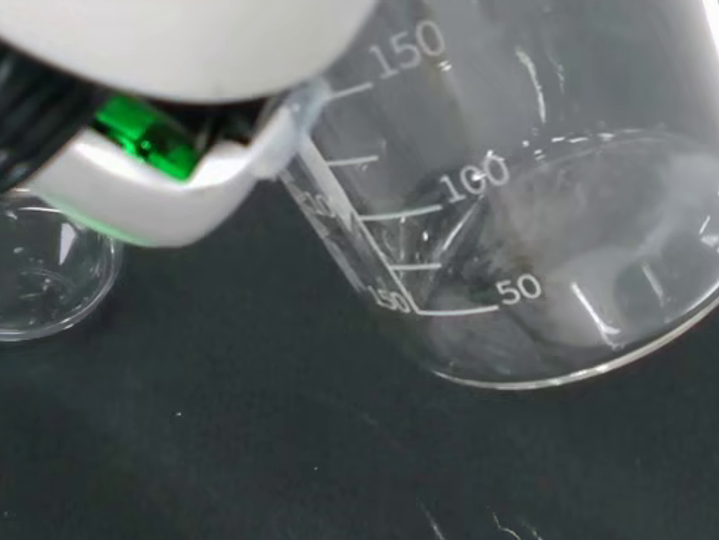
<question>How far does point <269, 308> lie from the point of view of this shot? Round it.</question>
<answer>~30 cm</answer>
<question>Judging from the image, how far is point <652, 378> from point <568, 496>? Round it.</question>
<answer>~6 cm</answer>
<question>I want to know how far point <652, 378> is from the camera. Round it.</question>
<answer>~33 cm</answer>
